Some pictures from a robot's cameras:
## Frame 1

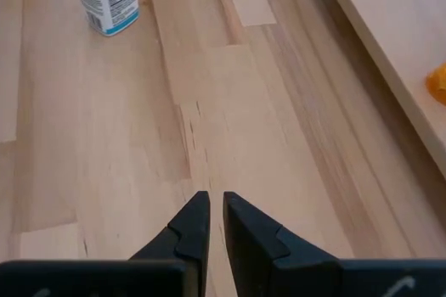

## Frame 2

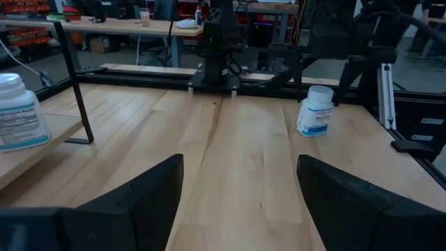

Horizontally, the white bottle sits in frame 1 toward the left.
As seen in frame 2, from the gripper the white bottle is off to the left.
